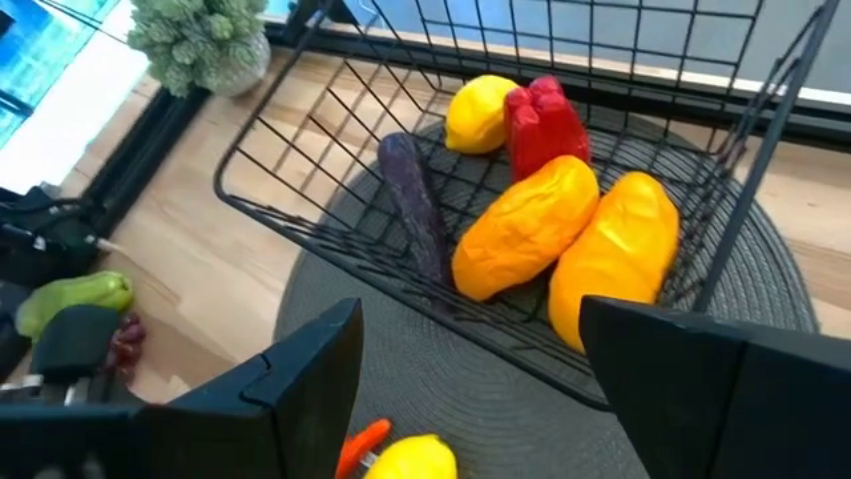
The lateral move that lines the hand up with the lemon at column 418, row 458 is 2.0 centimetres to the left.
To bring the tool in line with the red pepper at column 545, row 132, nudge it right.
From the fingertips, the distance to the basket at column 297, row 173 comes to 37.4 centimetres.
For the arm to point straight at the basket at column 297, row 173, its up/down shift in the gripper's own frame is 3.5 centimetres down.
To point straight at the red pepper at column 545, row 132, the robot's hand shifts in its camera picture up.
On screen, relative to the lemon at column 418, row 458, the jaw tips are higher.
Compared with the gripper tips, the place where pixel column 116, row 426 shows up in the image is lower.
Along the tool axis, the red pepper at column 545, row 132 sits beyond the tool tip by 18.7 centimetres.
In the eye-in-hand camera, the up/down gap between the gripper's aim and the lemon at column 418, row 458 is 15.4 centimetres down.
